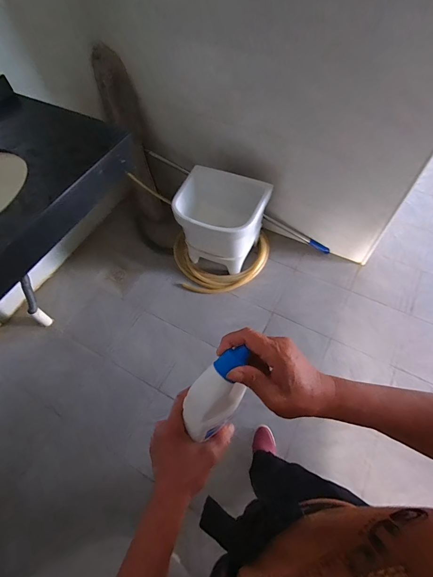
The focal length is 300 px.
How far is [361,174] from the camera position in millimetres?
1450

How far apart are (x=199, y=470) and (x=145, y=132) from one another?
1.829m

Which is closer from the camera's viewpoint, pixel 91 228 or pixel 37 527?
pixel 37 527

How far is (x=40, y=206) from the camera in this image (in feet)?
3.140

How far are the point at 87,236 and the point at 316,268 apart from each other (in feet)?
4.591

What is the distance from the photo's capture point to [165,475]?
14.38 inches

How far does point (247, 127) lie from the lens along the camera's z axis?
1.587m

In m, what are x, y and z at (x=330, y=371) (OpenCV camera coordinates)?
(0.552, 0.400, 1.473)

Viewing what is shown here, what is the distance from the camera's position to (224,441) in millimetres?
399

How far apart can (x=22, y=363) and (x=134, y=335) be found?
0.635 m

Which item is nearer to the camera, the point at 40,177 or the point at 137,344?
the point at 40,177

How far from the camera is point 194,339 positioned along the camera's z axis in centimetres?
162.4

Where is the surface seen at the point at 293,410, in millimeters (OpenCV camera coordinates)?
(79, 124, 310)

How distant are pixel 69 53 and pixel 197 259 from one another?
3.612 ft

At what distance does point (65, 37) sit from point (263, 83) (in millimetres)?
856

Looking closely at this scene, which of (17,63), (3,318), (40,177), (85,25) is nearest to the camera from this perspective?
(40,177)

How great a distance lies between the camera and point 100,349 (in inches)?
62.24

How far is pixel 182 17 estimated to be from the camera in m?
1.306

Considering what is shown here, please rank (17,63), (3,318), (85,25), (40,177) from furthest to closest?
(3,318) > (85,25) > (17,63) > (40,177)

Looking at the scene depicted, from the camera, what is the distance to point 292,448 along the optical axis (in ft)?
4.192

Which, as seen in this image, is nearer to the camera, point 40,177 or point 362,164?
point 40,177

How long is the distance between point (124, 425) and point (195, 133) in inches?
62.29

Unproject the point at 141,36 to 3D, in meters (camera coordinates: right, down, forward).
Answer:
(-0.346, -1.165, 1.404)
